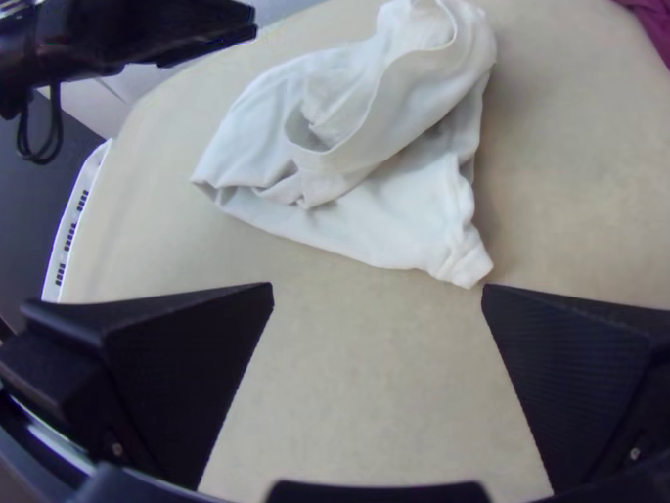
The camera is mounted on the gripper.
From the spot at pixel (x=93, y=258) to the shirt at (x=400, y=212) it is 62 centimeters.
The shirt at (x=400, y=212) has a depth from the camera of 21 centimeters.
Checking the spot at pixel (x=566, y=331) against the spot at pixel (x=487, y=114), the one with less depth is the spot at pixel (x=566, y=331).
